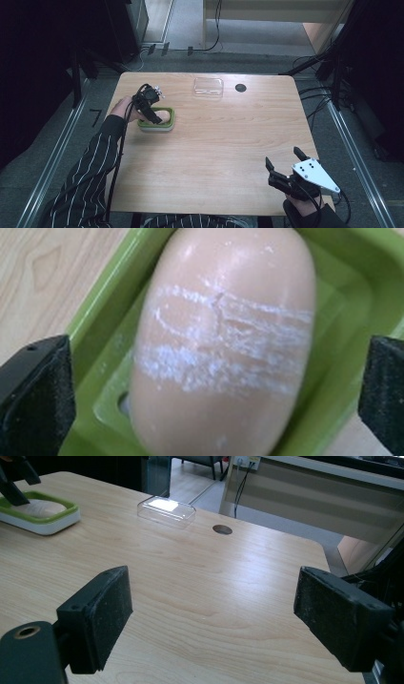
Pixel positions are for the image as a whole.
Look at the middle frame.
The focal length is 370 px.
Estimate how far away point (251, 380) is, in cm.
10.1
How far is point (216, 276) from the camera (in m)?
0.101
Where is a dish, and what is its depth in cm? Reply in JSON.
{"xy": [364, 274], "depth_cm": 12.5}
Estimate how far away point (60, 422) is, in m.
0.081
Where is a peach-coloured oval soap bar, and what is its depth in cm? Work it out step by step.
Position in the image: (224, 337)
Opposite edges: (140, 322), (306, 364)
Apparent span = √((306 − 140)² + (364 − 322)²) = 171 px
Physical span ≈ 5.0 cm
Depth = focal length × physical span ÷ apparent span = 370 × 5.0 ÷ 171 = 10.8 cm
